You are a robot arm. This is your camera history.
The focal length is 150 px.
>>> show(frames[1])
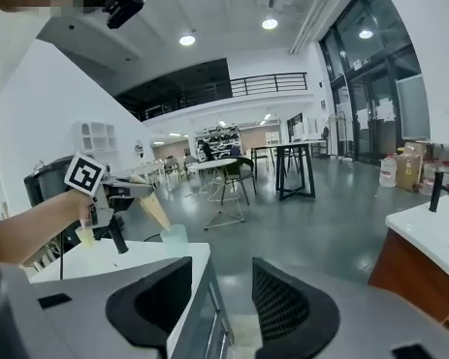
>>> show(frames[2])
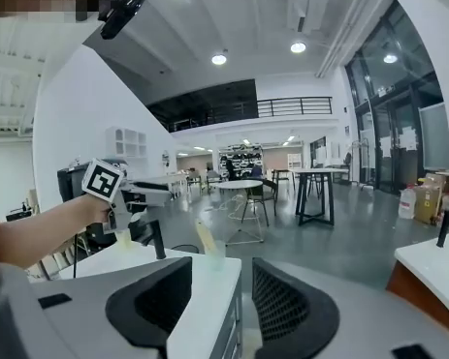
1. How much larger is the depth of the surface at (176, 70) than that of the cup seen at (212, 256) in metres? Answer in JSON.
{"answer_m": 5.67}
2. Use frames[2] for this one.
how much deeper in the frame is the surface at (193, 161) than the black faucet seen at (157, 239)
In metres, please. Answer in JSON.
{"answer_m": 8.59}
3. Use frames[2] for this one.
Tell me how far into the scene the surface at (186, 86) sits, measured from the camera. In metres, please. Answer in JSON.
{"answer_m": 6.32}
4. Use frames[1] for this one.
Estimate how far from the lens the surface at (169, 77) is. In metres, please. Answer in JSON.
{"answer_m": 6.03}
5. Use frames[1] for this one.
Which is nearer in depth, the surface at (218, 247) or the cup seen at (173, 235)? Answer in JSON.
{"answer": "cup seen at (173, 235)"}
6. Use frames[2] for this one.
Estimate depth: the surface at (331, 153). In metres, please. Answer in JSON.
{"answer_m": 5.23}
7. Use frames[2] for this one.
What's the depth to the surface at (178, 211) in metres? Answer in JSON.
{"answer_m": 3.05}
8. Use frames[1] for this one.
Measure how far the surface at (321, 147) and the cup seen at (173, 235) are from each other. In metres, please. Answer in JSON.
{"answer_m": 6.31}
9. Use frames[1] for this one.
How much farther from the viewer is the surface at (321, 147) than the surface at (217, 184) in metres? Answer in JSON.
{"answer_m": 1.65}
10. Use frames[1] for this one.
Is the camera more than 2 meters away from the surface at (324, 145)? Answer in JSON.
{"answer": true}
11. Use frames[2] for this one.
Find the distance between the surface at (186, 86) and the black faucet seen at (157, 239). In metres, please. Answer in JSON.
{"answer_m": 7.64}
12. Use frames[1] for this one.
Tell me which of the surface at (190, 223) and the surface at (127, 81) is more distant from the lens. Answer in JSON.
{"answer": "surface at (127, 81)"}
